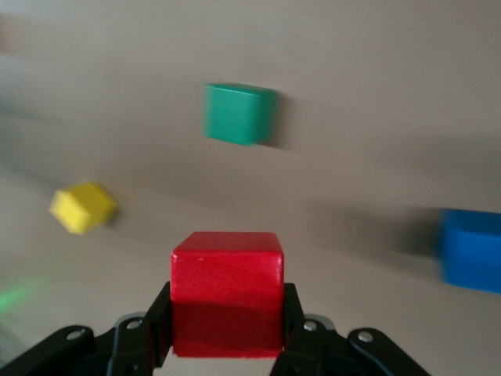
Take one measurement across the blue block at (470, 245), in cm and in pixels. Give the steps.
Actual size ≈ 6.3 cm
Endpoints: (470, 211), (470, 287)
Size in pixels = 287 − 211 = 76 px
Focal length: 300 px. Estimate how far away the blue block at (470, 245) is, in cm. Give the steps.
Distance from the camera = focal length × actual size ÷ size in pixels = 300 × 6.3 ÷ 76 = 24.9 cm
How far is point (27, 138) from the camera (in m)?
0.48
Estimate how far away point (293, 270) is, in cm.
35.6
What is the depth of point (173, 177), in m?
0.39
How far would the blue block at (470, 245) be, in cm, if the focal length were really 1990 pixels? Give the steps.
Distance from the camera = focal length × actual size ÷ size in pixels = 1990 × 6.3 ÷ 76 = 165.0 cm
